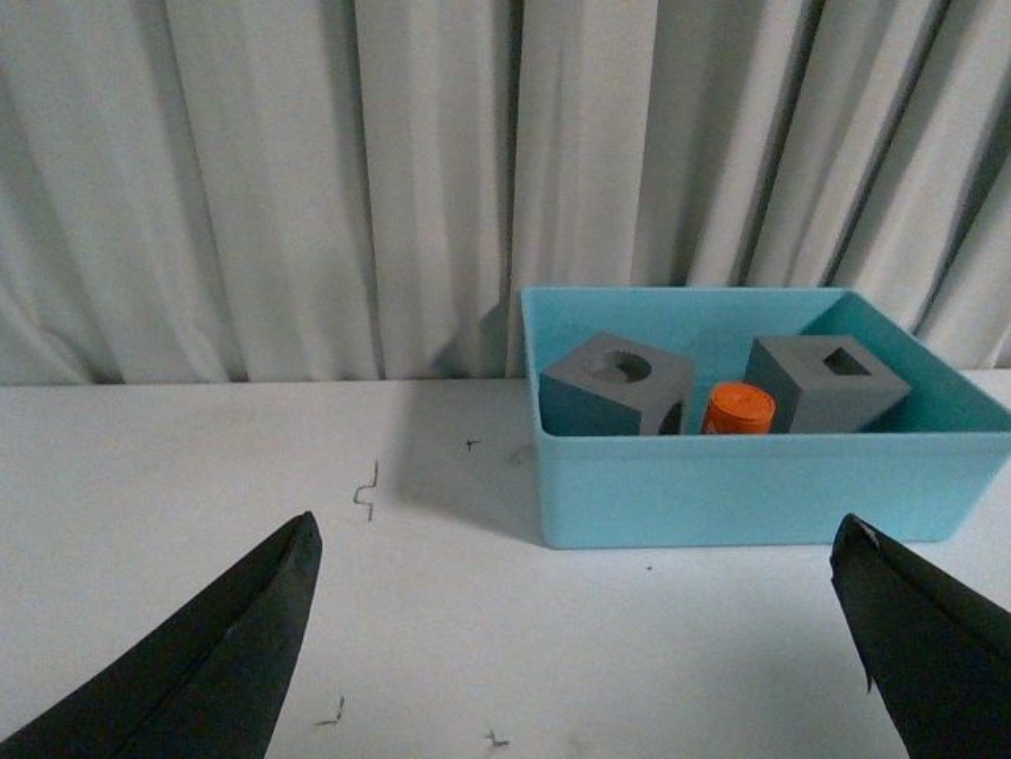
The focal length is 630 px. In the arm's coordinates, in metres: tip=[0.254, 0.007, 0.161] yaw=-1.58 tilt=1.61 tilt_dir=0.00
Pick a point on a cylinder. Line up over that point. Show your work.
Cylinder: at (738, 410)
Going straight down, the gripper lands: below the image
Gap right in the image ≈ 0.162 m
Gap up in the image ≈ 0.309 m
Image right, in the arm's axes = (cos(yaw), sin(yaw)) = (cos(-1.58), sin(-1.58)) = (-0.009, -1.000)
Image up, in the arm's axes = (-sin(yaw), cos(yaw)) = (1.000, -0.009)
Move = gap right · image right + gap up · image up = 0.162 · (-0.009, -1.000) + 0.309 · (1.000, -0.009) = (0.308, -0.165) m
Target = tip + move = (0.254, 0.007) + (0.308, -0.165) = (0.562, -0.158) m
Distance to move = √(0.308² + (-0.165)²) = 0.349 m
Lined up already (within 0.02 m)? 0.349 ≥ 0.02, so no
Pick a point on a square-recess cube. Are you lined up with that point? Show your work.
Square-recess cube: at (823, 381)
Going straight down, the gripper lands: below the image
Gap right in the image ≈ 0.239 m
Gap up in the image ≈ 0.346 m
Image right, in the arm's axes = (cos(yaw), sin(yaw)) = (cos(-1.58), sin(-1.58)) = (-0.009, -1.000)
Image up, in the arm's axes = (-sin(yaw), cos(yaw)) = (1.000, -0.009)
Move = gap right · image right + gap up · image up = 0.239 · (-0.009, -1.000) + 0.346 · (1.000, -0.009) = (0.344, -0.242) m
Target = tip + move = (0.254, 0.007) + (0.344, -0.242) = (0.598, -0.235) m
Distance to move = √(0.344² + (-0.242)²) = 0.421 m
Lined up (within 0.02 m)? 0.421 ≥ 0.02, so no
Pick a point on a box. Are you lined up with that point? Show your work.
Box: at (757, 483)
Going straight down, the gripper lands: below the image
Gap right in the image ≈ 0.161 m
Gap up in the image ≈ 0.251 m
Image right, in the arm's axes = (cos(yaw), sin(yaw)) = (cos(-1.58), sin(-1.58)) = (-0.009, -1.000)
Image up, in the arm's axes = (-sin(yaw), cos(yaw)) = (1.000, -0.009)
Move = gap right · image right + gap up · image up = 0.161 · (-0.009, -1.000) + 0.251 · (1.000, -0.009) = (0.250, -0.163) m
Target = tip + move = (0.254, 0.007) + (0.250, -0.163) = (0.504, -0.156) m
Distance to move = √(0.250² + (-0.163)²) = 0.298 m
Lined up (within 0.02 m)? 0.298 ≥ 0.02, so no
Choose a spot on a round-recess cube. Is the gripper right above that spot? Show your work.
Round-recess cube: at (616, 388)
Going straight down, the gripper lands: below the image
Gap right in the image ≈ 0.079 m
Gap up in the image ≈ 0.332 m
Image right, in the arm's axes = (cos(yaw), sin(yaw)) = (cos(-1.58), sin(-1.58)) = (-0.009, -1.000)
Image up, in the arm's axes = (-sin(yaw), cos(yaw)) = (1.000, -0.009)
Move = gap right · image right + gap up · image up = 0.079 · (-0.009, -1.000) + 0.332 · (1.000, -0.009) = (0.331, -0.082) m
Target = tip + move = (0.254, 0.007) + (0.331, -0.082) = (0.585, -0.075) m
Distance to move = √(0.331² + (-0.082)²) = 0.341 m
Lined up (within 0.02 m)? 0.341 ≥ 0.02, so no
